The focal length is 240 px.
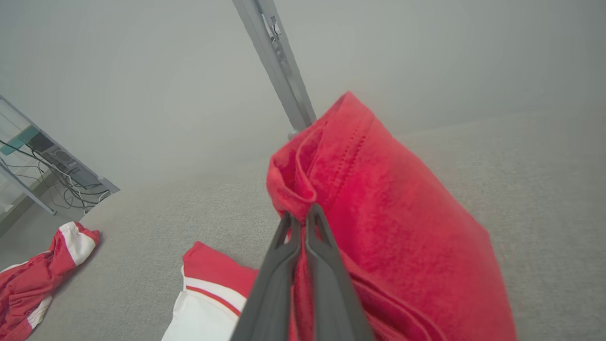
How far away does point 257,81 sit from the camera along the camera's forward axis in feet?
1.96

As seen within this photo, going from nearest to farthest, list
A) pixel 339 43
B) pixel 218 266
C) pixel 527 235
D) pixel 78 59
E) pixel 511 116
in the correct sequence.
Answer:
1. pixel 527 235
2. pixel 218 266
3. pixel 511 116
4. pixel 339 43
5. pixel 78 59

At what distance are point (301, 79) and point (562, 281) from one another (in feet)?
1.82

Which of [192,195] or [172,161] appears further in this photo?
[172,161]

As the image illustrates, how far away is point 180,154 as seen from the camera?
0.85 metres

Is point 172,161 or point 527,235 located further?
point 172,161

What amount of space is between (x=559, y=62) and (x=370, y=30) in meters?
0.36

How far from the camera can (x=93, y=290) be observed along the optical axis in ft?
0.96

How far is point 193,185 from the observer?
40.4 centimetres

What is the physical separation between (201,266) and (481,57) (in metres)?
0.59

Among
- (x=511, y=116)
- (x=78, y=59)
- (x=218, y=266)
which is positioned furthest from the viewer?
(x=78, y=59)

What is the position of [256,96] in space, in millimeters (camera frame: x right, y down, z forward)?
(-118, -186, 628)

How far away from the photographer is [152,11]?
0.52m

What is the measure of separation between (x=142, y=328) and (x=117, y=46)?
0.66 m

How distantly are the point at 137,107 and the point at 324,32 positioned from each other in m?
0.59

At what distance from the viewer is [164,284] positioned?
25.5cm

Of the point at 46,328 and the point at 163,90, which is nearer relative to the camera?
the point at 46,328

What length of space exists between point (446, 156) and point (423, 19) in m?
0.34

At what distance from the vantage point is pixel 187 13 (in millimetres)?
516

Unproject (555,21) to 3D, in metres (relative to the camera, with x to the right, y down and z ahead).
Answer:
(0.432, -0.256, 0.408)

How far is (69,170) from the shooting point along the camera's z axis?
56.53 inches

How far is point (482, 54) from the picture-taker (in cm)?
47.1

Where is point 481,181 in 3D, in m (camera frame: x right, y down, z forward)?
(0.160, 0.010, 0.215)
